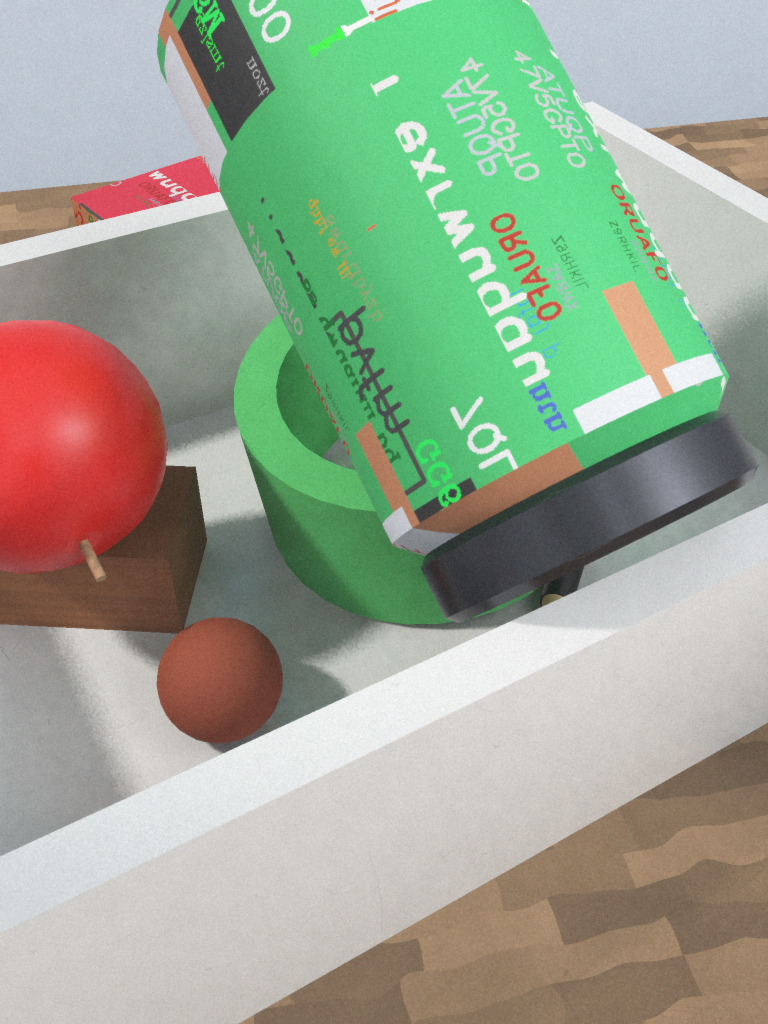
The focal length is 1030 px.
How much distance separates the camera from the jar located at (x=459, y=279)?
A) 7.0 inches
B) 19.8 inches
C) 33.3 inches
D) 11.8 inches
A
From where the camera sits, does the ball located at (x=219, y=680) lie nearer than the spot at pixel (x=161, y=786)?
A) Yes
B) No
B
So how far away from us is the spot at pixel (x=41, y=813) in this picture?
A) 5.5 inches
B) 1.9 inches
C) 3.2 inches
D) 9.6 inches
D
Range to the spot at pixel (x=118, y=209)?
A) 16.2 inches
B) 7.2 inches
C) 10.8 inches
D) 24.4 inches
A
In terms of depth, which comes first from the camera: the spot at pixel (x=186, y=37) or the spot at pixel (x=97, y=231)?
A) the spot at pixel (x=186, y=37)
B) the spot at pixel (x=97, y=231)
A
What's the range from the camera to the spot at pixel (x=291, y=130)?
A) 3.9 inches
B) 7.4 inches
B
What depth does the camera see the spot at pixel (x=338, y=544) at?
A) 10.4 inches
B) 7.4 inches
A
